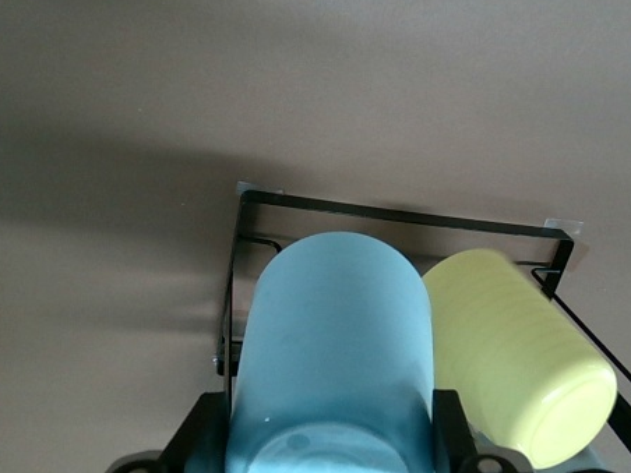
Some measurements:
(1) Report the depth value at the smooth light-blue plastic tumbler at x=334, y=392. Report lengths in centimetres. Roughly is fine. Spell it out.
Solution: fourteen centimetres
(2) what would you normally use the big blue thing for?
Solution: it's normally used for drinking.
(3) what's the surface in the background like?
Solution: it's a plain, smooth greyish surface with some soft shadows.
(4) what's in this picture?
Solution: a light blue cup and a pale yellow-green cup are by a black metal frame, with dark gripper parts at the bottom edge.
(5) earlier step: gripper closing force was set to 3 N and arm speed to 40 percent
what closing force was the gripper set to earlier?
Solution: 3 N
